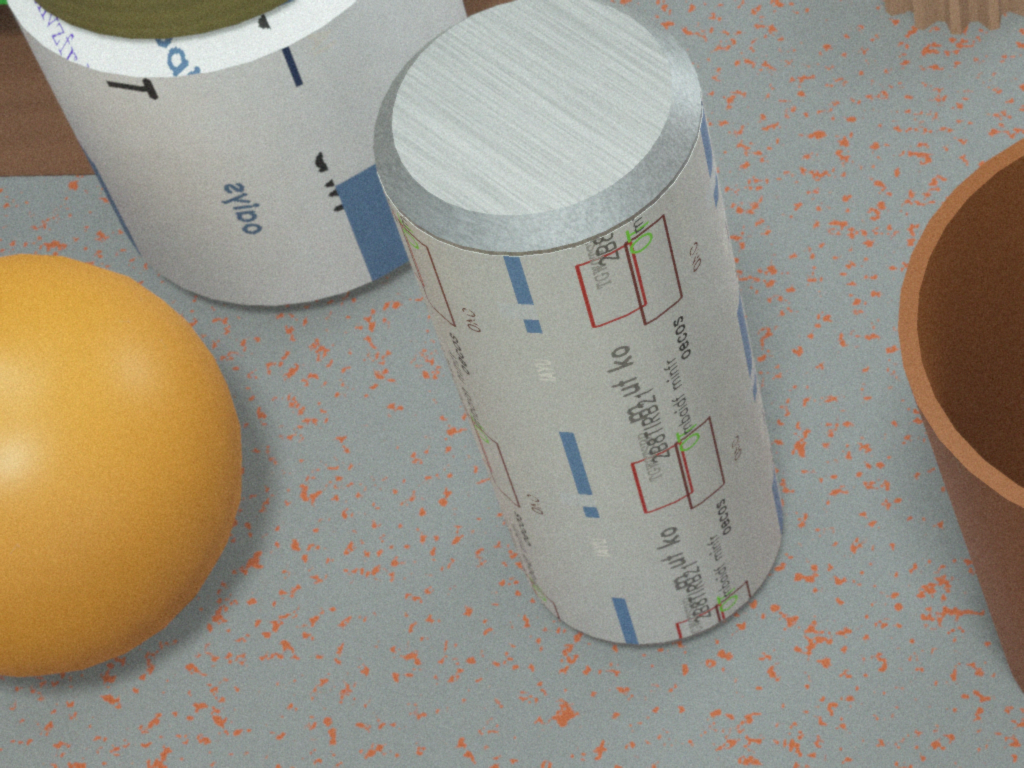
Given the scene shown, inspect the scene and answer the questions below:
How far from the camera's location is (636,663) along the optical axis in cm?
48.9

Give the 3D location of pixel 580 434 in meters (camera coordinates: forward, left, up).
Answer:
(0.426, -0.012, -0.009)

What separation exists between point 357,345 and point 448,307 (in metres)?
0.140

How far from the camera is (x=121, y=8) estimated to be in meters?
0.479

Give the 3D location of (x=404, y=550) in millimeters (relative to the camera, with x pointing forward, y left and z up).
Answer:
(514, 22, -34)

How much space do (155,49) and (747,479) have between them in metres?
0.142

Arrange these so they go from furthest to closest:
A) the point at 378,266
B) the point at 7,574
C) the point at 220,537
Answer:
the point at 378,266
the point at 220,537
the point at 7,574

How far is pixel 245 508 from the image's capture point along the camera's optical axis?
1.730 feet

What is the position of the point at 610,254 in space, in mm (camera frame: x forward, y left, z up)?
(388, -15, 20)

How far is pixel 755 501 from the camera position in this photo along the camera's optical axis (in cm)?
46.9

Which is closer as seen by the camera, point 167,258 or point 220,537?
point 220,537

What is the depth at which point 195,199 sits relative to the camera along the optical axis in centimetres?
52.0

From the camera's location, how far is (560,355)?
40.7 cm

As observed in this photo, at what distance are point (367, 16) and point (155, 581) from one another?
11.8cm

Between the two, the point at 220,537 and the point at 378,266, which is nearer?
the point at 220,537

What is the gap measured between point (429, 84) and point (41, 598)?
129 mm

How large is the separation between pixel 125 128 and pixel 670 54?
0.150 meters

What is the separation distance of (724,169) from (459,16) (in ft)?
0.225

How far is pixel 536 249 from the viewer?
384 mm

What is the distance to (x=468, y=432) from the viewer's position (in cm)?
52.7

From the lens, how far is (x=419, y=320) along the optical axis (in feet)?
1.794

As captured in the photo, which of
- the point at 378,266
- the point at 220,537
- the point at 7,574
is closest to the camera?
the point at 7,574
